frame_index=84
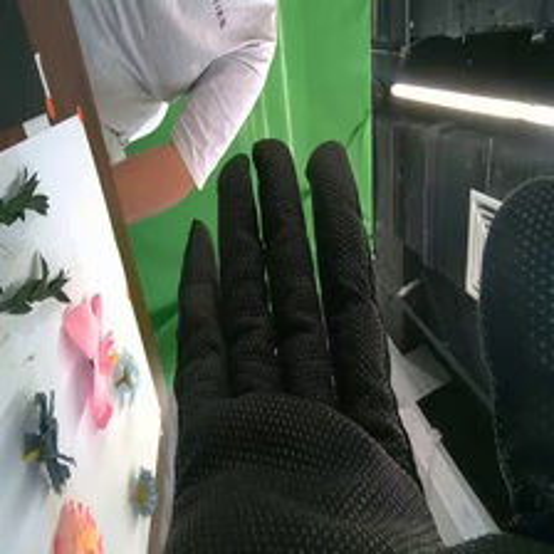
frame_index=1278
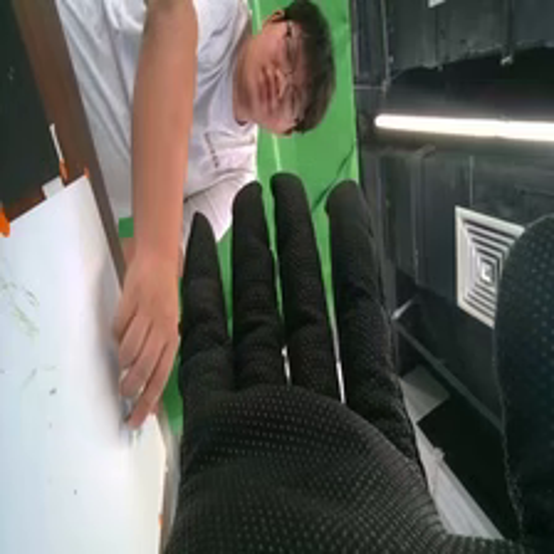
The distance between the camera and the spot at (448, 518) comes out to 9 ft.
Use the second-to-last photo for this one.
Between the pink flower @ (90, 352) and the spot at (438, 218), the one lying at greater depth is the spot at (438, 218).
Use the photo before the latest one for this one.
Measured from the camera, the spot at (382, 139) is 10 ft away.
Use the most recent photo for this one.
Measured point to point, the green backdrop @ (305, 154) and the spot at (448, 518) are 8 ft apart.
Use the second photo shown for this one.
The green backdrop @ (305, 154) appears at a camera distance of 5 ft.
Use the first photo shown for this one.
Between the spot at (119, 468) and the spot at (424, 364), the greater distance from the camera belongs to the spot at (424, 364).
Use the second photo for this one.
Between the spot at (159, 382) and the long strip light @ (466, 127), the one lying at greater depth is the long strip light @ (466, 127).
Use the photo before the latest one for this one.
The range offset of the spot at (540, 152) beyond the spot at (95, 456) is 4 ft.
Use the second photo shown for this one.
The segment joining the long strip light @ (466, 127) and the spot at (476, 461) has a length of 6 ft.
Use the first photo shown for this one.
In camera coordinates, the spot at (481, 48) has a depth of 6 ft.
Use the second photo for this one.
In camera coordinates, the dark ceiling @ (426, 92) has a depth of 8 ft.
